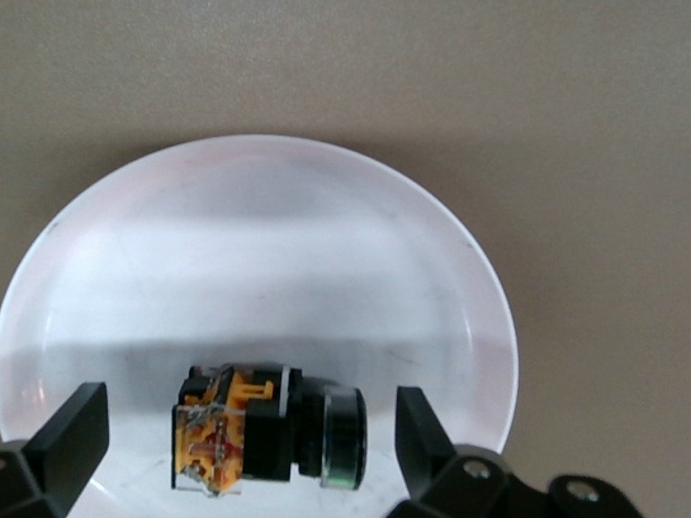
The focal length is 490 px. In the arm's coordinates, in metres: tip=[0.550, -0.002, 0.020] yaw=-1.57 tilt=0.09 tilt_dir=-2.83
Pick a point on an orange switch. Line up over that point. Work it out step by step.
Orange switch: at (266, 427)
Spot straight below the gripper: (257, 370)
Error right in the picture ~ 0.003 m
Error up in the picture ~ -0.011 m
Picture right, in the arm's axes = (cos(yaw), sin(yaw)) = (cos(-1.57), sin(-1.57)) = (0.001, -1.000)
Picture up, in the arm's axes = (-sin(yaw), cos(yaw)) = (1.000, 0.001)
Move = error right * picture right + error up * picture up = 0.003 * (0.001, -1.000) + (-0.011) * (1.000, 0.001) = (-0.011, -0.003) m
Goal = tip + move = (0.550, -0.002) + (-0.011, -0.003) = (0.539, -0.005) m
Distance to move = sqrt((-0.011)**2 + (-0.003)**2) = 0.011 m
Already lined up (within 0.02 m)? 0.011 < 0.02, so yes
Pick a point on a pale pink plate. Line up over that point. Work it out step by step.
Pale pink plate: at (261, 242)
Spot straight below the gripper: (257, 370)
Error right in the picture ~ 0.002 m
Error up in the picture ~ 0.047 m
Picture right, in the arm's axes = (cos(yaw), sin(yaw)) = (cos(-1.57), sin(-1.57)) = (0.001, -1.000)
Picture up, in the arm's axes = (-sin(yaw), cos(yaw)) = (1.000, 0.001)
Move = error right * picture right + error up * picture up = 0.002 * (0.001, -1.000) + 0.047 * (1.000, 0.001) = (0.047, -0.002) m
Goal = tip + move = (0.550, -0.002) + (0.047, -0.002) = (0.597, -0.004) m
Distance to move = sqrt(0.047**2 + (-0.002)**2) = 0.047 m
Already lined up (within 0.02 m)? 0.047 >= 0.02, so no
